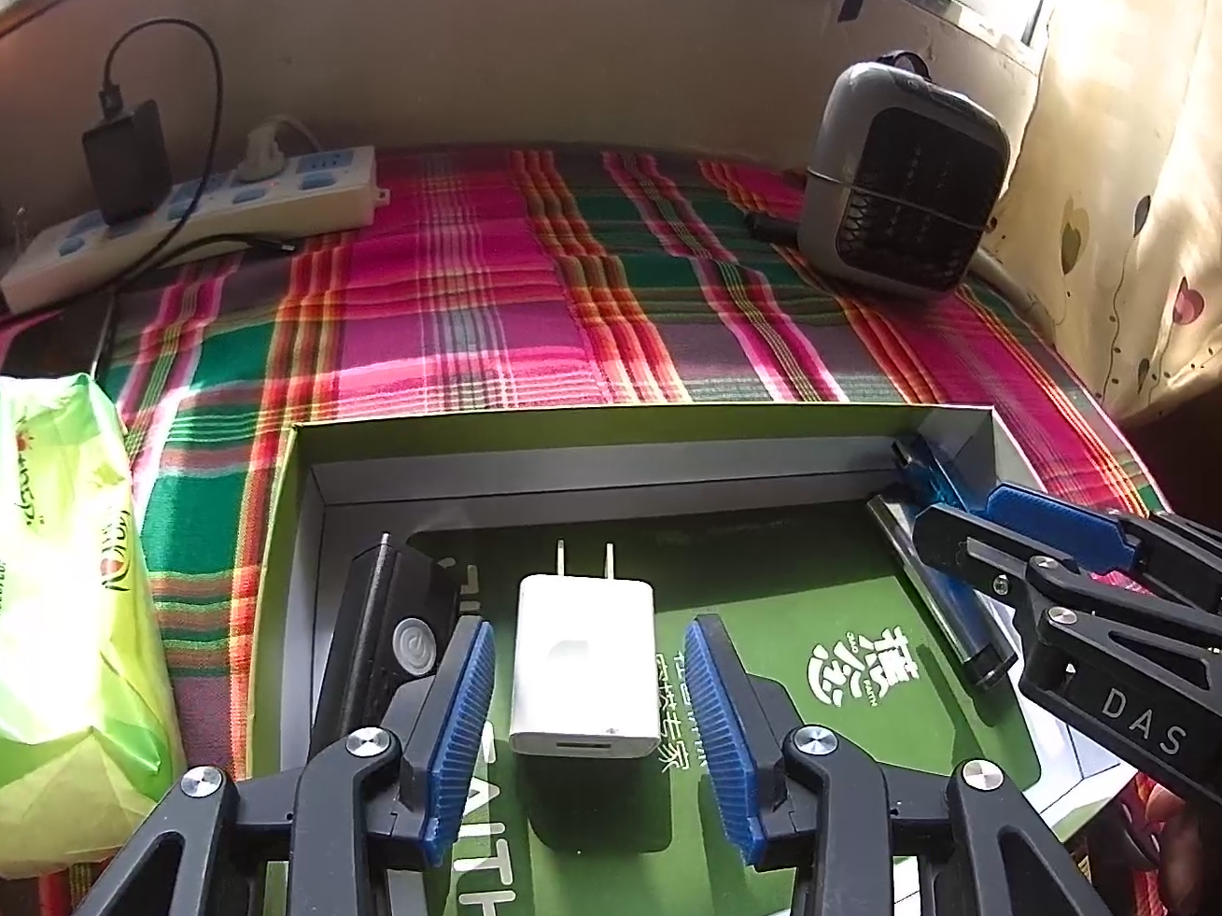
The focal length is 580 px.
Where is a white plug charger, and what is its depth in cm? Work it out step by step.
Pixel: (584, 633)
Edge pixels: (515, 648), (655, 652)
Apparent size = sqrt((655 - 515)**2 + (652 - 648)**2) = 140 px
Physical size ~ 3.2 cm
Distance from the camera = focal length * physical size / apparent size = 580 * 3.2 / 140 = 13.3 cm
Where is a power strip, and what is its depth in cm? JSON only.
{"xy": [325, 190], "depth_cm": 25.2}
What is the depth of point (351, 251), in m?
0.251
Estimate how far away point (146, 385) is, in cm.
18.7
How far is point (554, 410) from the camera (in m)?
0.149
